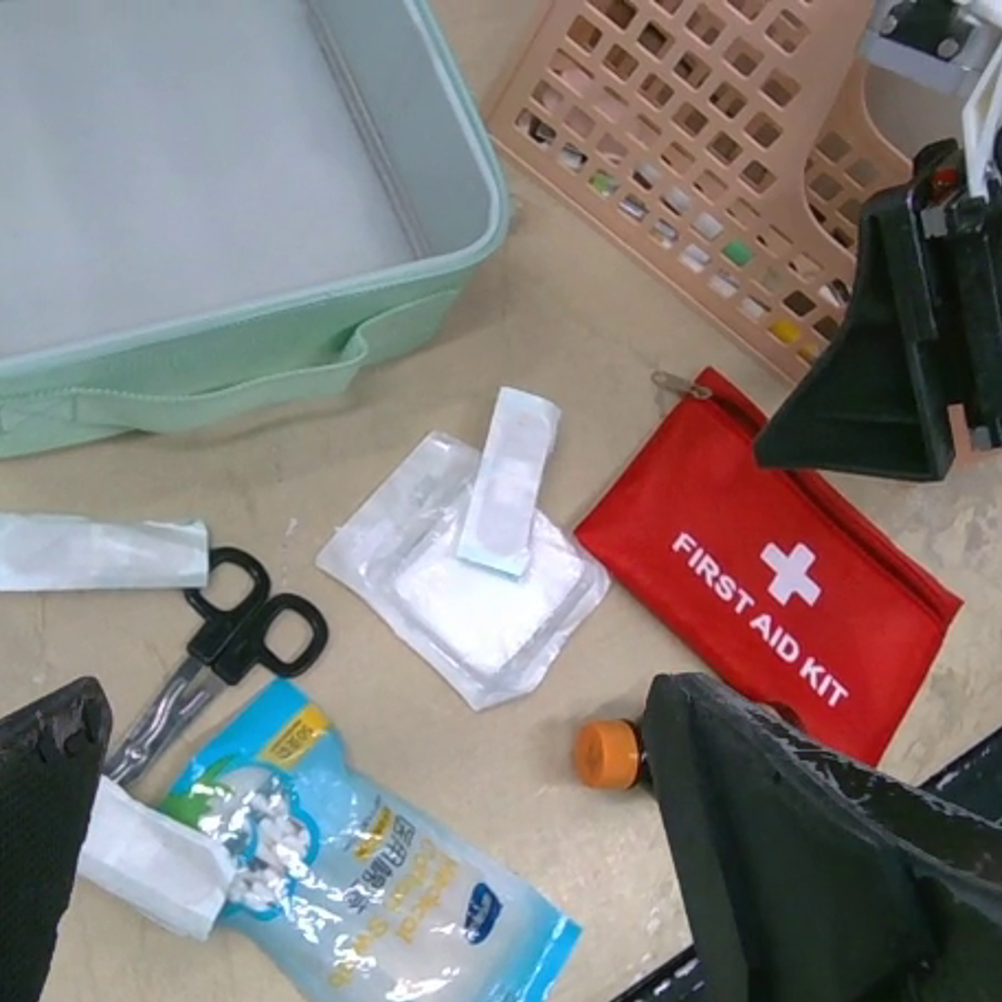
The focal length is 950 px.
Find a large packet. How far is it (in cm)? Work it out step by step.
Pixel: (420, 943)
Edge pixels: (293, 978), (429, 817)
Apparent span = √((429 - 293)² + (978 - 817)²) = 211 px
Actual span ≈ 7.9 cm
Depth = focal length × actual span / apparent span = 950 × 7.9 / 211 = 35.6 cm
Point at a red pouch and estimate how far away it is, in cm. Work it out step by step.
Pixel: (743, 550)
Edge pixels: (641, 451), (910, 701)
Apparent span = √((910 - 641)² + (701 - 451)²) = 367 px
Actual span ≈ 18.7 cm
Depth = focal length × actual span / apparent span = 950 × 18.7 / 367 = 48.4 cm
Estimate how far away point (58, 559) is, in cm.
36.8
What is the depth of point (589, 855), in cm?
41.5
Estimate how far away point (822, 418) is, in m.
0.354
